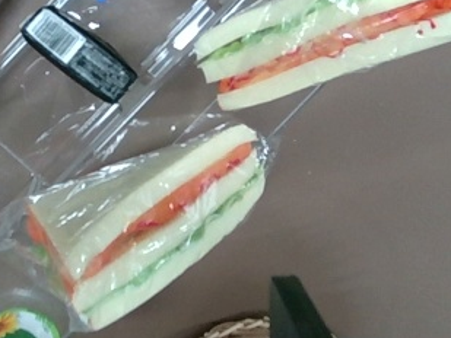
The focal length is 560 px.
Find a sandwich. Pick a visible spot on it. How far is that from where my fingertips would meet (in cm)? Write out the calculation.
Where the fingertips would meet: pixel (111, 282), depth ≈ 15.5 cm
Sandwich: pixel (118, 230), depth ≈ 25.6 cm
Ahead = object depth - fingertip depth = 25.6 - 15.5 = 10.1 cm
Right of the fingertips ≈ -0.3 cm
Down from the fingertips ≈ 1.1 cm
Total distance = √(ahead² + right² + down²) = √(10.1² + (-0.3)² + 1.1²) = 10.2 cm
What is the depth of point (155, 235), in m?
0.271
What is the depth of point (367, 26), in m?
0.257
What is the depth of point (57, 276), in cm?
26.1
